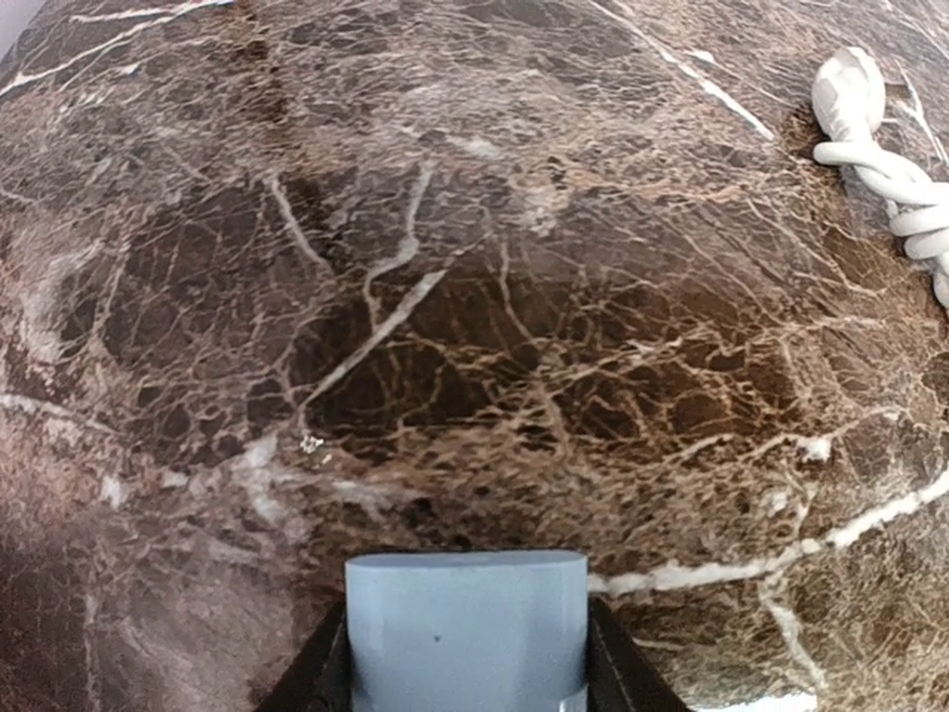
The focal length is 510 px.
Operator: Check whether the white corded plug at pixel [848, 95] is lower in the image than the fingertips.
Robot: No.
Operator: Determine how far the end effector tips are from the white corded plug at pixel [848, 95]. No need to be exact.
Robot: Around 19 cm to the white corded plug at pixel [848, 95].
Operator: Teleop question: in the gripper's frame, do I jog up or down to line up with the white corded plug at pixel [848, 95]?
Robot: In the gripper's frame, the vertical direction toward the white corded plug at pixel [848, 95] is up.
